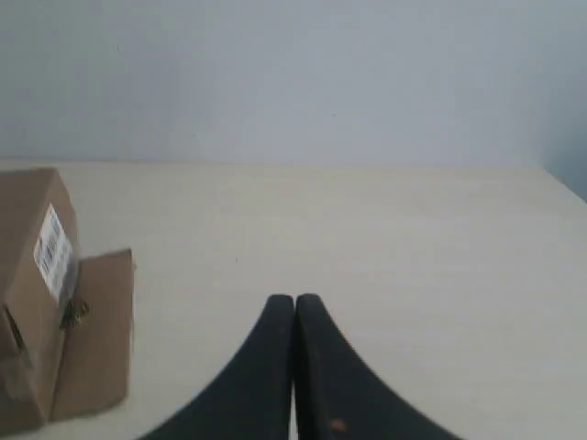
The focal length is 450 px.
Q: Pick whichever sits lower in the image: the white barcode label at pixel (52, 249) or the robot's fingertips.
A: The robot's fingertips are lower in the image.
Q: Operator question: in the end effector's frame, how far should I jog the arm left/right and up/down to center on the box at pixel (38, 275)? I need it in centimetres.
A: The sideways and vertical offset from the gripper's axis to the box at pixel (38, 275) is 17.3 centimetres to the left and 8.2 centimetres down.
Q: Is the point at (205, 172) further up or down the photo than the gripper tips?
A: In the photo, the point at (205, 172) appears further up.
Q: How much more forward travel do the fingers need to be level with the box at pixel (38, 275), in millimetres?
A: 176 millimetres or so.
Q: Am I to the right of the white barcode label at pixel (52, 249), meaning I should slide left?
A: Yes.
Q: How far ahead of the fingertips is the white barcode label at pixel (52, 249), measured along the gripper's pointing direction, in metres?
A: 0.217 metres or so.
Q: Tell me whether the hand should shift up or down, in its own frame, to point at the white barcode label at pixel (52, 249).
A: In the end effector's frame, pointing straight at the white barcode label at pixel (52, 249) requires the gripper to move down.
